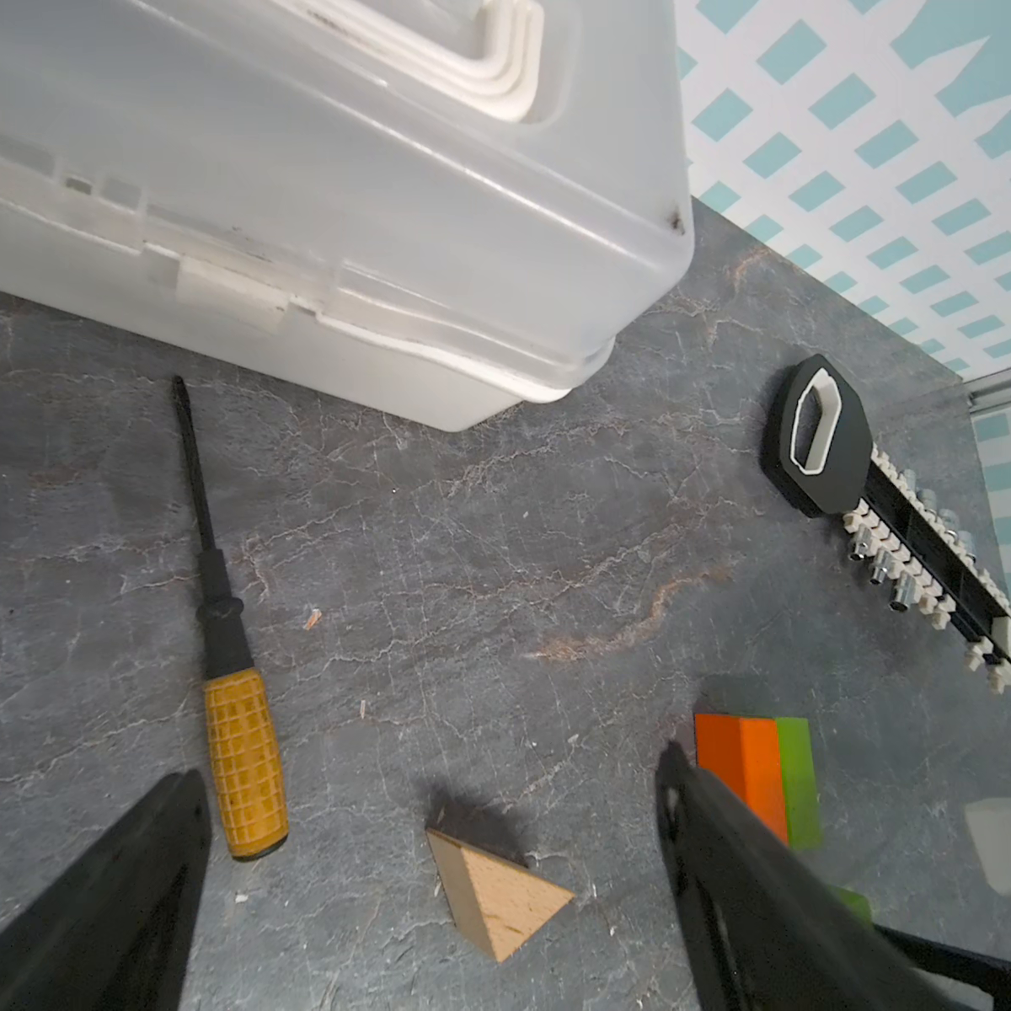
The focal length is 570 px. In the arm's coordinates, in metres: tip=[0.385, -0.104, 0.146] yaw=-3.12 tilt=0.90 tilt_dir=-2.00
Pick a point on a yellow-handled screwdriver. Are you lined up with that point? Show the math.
Yellow-handled screwdriver: pixel (236, 751)
Where the gripper would land, going straight down: (265, 751)
Offset right in the image ≈ -0.009 m
Offset up in the image ≈ 0.000 m
Image right, in the arm's axes = (cos(yaw), sin(yaw)) = (cos(-3.12), sin(-3.12)) = (-1.000, -0.022)
Image up, in the arm's axes = (-sin(yaw), cos(yaw)) = (0.022, -1.000)
Move = offset right × image right + offset up × image up = -0.009 × (-1.000, -0.022) + 0.000 × (0.022, -1.000) = (0.009, 0.000) m
Target = tip + move = (0.385, -0.104) + (0.009, 0.000) = (0.394, -0.104) m
Length of the move = √(0.009² + 0.000²) = 0.009 m
Lined up (within 0.02 m)? 0.009 < 0.02, so yes
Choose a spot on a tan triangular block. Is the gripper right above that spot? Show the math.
Tan triangular block: pixel (494, 883)
Where the gripper would land, going straight down: (265, 751)
Offset right in the image ≈ 0.086 m
Offset up in the image ≈ -0.046 m
Image right, in the arm's axes = (cos(yaw), sin(yaw)) = (cos(-3.12), sin(-3.12)) = (-1.000, -0.022)
Image up, in the arm's axes = (-sin(yaw), cos(yaw)) = (0.022, -1.000)
Move = offset right × image right + offset up × image up = 0.086 × (-1.000, -0.022) + (-0.046) × (0.022, -1.000) = (-0.087, 0.044) m
Target = tip + move = (0.385, -0.104) + (-0.087, 0.044) = (0.298, -0.060) m
Length of the move = √((-0.087)² + 0.044²) = 0.097 m
Lined up (within 0.02 m)? 0.097 ≥ 0.02, so no
